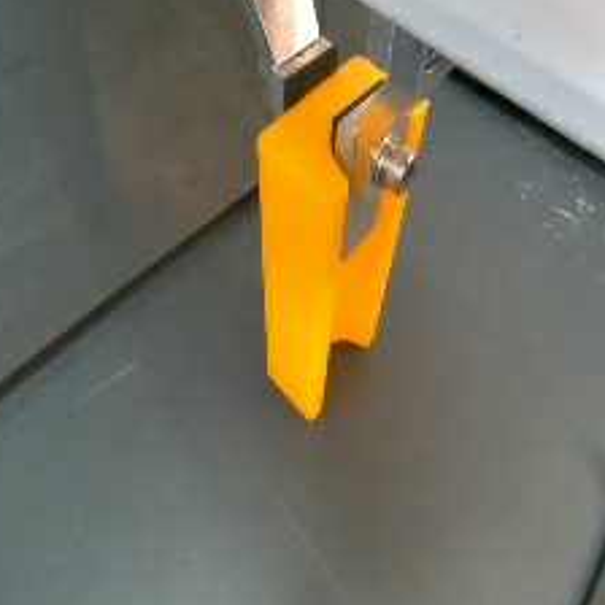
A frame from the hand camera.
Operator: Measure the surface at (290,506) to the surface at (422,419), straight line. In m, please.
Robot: 0.065 meters
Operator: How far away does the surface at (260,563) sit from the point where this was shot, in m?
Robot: 0.162 meters
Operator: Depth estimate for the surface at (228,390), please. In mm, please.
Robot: 196 millimeters
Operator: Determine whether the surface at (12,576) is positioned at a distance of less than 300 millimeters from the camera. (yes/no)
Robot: yes
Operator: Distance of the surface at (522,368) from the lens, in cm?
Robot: 20.2 centimeters
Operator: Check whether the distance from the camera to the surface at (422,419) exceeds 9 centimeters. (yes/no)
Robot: yes
